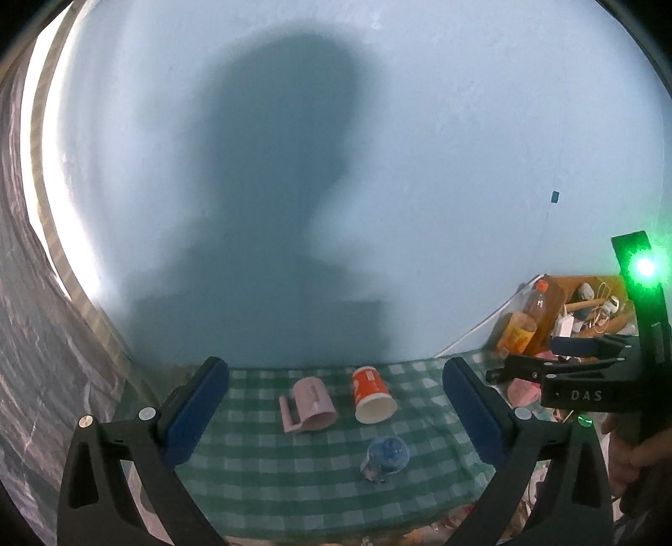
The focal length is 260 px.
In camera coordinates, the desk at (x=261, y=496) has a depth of 0.333 m.
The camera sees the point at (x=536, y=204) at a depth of 0.443 m.
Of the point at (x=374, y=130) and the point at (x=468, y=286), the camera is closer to the point at (x=374, y=130).
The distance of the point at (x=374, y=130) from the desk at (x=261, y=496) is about 0.654 m.
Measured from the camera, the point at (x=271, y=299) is 0.491 m away.
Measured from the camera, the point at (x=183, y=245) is 0.407 m away.
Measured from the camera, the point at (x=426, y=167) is 0.388 m away.
